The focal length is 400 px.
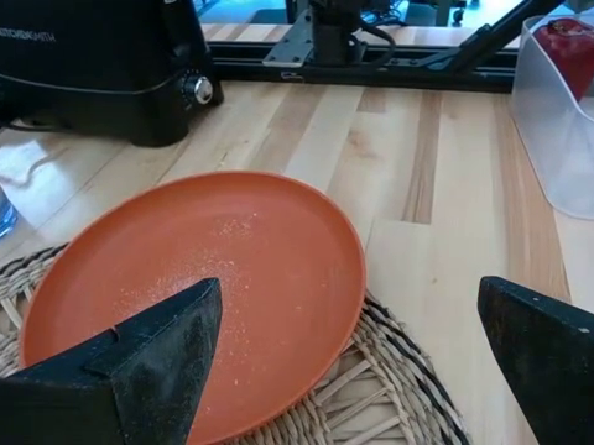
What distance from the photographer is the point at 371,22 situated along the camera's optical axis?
0.548m

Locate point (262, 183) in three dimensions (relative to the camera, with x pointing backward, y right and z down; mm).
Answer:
(-303, -25, -29)

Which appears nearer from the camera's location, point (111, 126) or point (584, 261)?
point (584, 261)

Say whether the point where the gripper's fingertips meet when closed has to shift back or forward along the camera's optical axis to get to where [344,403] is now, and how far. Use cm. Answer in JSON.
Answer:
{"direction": "forward", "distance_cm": 10.3}

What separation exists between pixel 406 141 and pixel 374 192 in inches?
3.21

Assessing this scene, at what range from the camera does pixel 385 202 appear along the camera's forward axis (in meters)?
0.325

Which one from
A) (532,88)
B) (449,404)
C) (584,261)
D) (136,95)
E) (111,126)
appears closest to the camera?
(449,404)

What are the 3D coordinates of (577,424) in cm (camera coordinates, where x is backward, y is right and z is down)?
(-7.0, 5.2, 3.7)

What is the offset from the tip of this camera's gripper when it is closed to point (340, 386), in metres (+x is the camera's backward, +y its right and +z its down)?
(-0.110, 0.009, 0.070)

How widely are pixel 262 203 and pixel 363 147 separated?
13.3 centimetres

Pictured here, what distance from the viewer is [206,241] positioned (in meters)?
0.290

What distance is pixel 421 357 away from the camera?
0.219 m

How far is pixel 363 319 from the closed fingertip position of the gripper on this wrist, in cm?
14.2

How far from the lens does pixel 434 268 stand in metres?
0.271

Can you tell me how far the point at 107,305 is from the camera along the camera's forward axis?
25.6cm

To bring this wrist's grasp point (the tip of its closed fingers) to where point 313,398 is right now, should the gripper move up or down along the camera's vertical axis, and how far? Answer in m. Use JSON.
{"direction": "down", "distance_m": 0.075}

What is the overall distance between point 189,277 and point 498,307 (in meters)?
0.216

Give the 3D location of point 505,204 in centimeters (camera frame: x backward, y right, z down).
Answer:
(-30.7, 16.4, -1.4)

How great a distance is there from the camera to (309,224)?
27.7 centimetres

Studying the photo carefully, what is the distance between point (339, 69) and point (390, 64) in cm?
5.8

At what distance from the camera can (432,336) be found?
23.6 cm

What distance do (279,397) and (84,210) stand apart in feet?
0.847

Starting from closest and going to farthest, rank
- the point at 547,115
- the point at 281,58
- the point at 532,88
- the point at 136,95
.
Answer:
the point at 547,115 → the point at 532,88 → the point at 136,95 → the point at 281,58

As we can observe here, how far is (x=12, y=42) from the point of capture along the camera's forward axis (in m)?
0.390

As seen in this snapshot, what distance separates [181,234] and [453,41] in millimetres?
441
